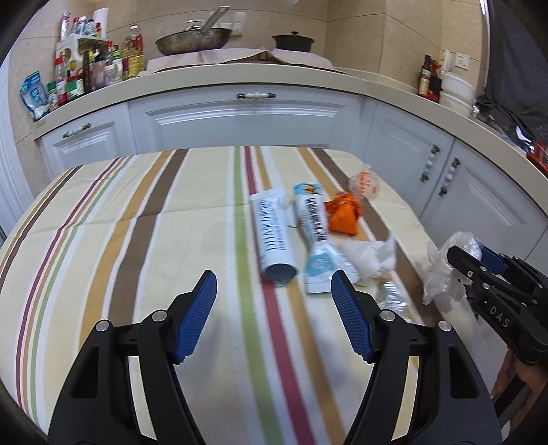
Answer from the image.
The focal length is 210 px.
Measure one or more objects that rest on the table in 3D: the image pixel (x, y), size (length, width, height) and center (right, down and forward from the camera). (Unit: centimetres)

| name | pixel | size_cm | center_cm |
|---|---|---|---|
| blue white plastic wrapper | [277, 261] | [12.3, 3.8, 3.2] | [-0.4, 0.6, 21.0] |

